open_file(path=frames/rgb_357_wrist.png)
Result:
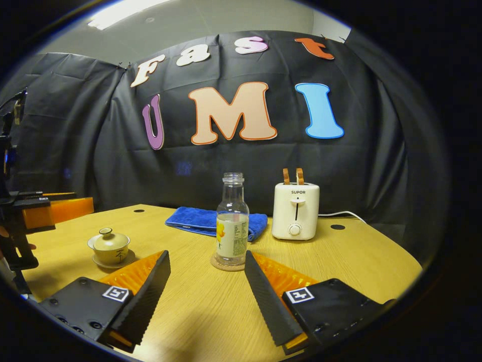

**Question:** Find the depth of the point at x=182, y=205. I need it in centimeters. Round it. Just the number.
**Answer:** 73

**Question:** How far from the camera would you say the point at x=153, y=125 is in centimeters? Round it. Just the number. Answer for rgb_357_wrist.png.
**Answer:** 72

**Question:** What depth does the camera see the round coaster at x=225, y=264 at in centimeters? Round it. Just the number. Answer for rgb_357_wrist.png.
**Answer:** 27

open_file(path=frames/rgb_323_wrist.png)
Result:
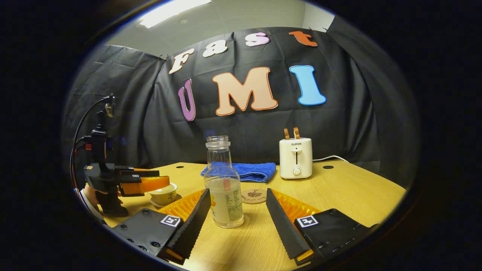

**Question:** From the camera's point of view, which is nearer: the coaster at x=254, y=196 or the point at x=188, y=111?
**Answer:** coaster at x=254, y=196

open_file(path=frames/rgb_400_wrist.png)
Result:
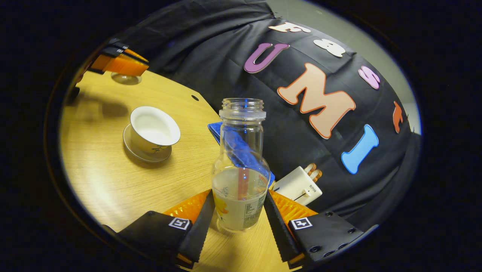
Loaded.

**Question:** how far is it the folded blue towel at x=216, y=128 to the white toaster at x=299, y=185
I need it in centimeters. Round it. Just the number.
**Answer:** 38

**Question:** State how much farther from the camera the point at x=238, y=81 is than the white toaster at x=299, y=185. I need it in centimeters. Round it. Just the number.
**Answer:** 30

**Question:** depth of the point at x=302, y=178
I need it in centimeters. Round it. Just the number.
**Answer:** 33

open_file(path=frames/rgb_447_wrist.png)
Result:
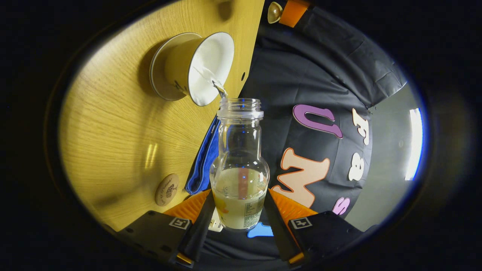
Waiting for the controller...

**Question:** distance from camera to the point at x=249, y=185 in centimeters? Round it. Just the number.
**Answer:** 9

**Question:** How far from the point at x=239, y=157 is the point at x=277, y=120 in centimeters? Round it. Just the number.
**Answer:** 58

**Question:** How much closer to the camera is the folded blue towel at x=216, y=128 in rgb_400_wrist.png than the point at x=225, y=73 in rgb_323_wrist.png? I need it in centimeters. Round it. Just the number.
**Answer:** 20

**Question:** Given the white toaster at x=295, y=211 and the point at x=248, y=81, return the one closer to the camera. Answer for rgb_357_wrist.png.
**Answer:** white toaster at x=295, y=211

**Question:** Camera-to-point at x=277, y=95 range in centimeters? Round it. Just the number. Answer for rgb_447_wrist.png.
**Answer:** 64

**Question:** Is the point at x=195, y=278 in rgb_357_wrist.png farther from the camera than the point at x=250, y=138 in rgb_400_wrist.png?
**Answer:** yep

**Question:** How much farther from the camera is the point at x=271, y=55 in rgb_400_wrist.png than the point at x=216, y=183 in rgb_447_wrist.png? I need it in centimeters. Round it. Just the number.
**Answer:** 43

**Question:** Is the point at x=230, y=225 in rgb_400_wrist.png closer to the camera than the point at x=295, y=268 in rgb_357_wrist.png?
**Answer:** yep

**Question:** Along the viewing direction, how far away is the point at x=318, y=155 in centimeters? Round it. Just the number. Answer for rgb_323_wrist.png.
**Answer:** 55

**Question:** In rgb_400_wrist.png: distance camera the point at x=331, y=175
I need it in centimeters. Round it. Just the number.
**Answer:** 45

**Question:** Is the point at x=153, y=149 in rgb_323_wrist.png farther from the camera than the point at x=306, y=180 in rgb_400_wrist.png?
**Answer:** yep

